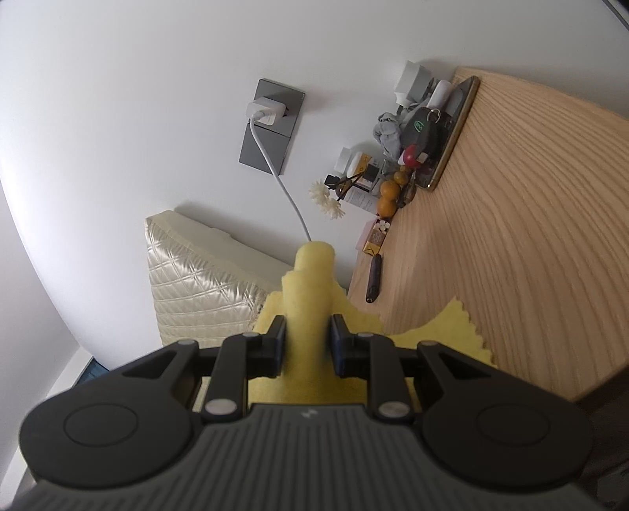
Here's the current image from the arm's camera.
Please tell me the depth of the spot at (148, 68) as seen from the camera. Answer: 18.3 in.
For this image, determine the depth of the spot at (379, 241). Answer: 16.1 in.
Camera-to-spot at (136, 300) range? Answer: 40.9 in.
